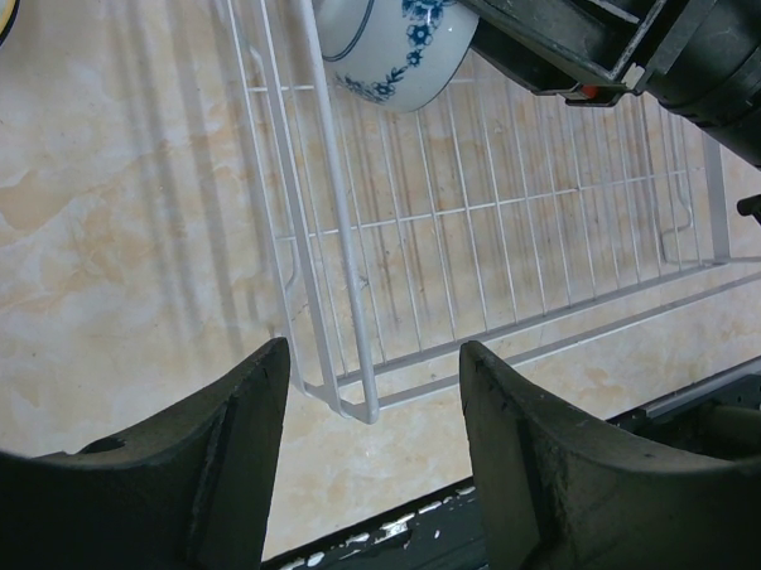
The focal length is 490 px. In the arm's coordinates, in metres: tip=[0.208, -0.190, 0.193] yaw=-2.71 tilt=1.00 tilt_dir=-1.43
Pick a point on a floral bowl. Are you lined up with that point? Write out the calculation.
Floral bowl: at (395, 43)
Spot straight below the gripper: (262, 337)
Gap right in the image ~ 0.032 m
Gap up in the image ~ 0.133 m
Image right, in the arm's axes = (cos(yaw), sin(yaw)) = (cos(-2.71), sin(-2.71)) = (-0.908, -0.418)
Image up, in the arm's axes = (-sin(yaw), cos(yaw)) = (0.418, -0.908)
Move = gap right * image right + gap up * image up = 0.032 * (-0.908, -0.418) + 0.133 * (0.418, -0.908) = (0.027, -0.134) m
Goal = tip + move = (0.208, -0.190) + (0.027, -0.134) = (0.235, -0.324) m
Distance to move = sqrt(0.027**2 + (-0.134)**2) = 0.137 m
Lined up (within 0.02 m)? 0.137 >= 0.02, so no
